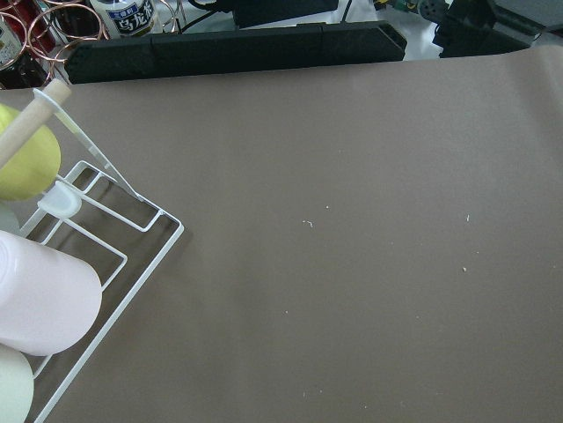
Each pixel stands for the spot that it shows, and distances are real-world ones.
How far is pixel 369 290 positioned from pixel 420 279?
0.05 m

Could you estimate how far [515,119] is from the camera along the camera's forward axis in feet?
1.54

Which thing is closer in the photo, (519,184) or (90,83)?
(519,184)

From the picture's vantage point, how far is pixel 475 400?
36.7 centimetres

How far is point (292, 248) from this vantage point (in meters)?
0.41

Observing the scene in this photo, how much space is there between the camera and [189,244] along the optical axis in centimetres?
41.0

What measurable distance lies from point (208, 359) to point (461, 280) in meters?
0.26

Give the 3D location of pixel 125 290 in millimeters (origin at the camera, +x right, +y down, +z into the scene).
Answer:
(-151, 73, 394)

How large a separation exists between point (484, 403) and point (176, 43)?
0.47m

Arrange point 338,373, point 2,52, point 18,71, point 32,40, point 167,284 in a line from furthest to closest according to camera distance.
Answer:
point 32,40, point 18,71, point 2,52, point 167,284, point 338,373

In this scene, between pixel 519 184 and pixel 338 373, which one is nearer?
pixel 338 373

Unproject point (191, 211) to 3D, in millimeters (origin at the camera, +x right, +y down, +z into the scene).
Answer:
(-93, -2, 422)

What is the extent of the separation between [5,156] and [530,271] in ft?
1.50

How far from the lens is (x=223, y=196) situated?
1.407 feet

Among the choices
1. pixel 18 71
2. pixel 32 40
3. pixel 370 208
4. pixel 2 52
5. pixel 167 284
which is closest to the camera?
pixel 167 284

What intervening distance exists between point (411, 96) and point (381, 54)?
6.3 centimetres

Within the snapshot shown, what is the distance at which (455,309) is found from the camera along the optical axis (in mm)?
394

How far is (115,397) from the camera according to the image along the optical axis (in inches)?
14.21

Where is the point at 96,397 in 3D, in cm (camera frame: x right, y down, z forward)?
(-16.4, 16.2, 36.1)

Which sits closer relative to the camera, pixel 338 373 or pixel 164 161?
pixel 338 373

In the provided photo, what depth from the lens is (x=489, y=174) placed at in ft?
1.46

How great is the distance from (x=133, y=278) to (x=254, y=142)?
0.622ft

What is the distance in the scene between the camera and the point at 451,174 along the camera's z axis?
444mm
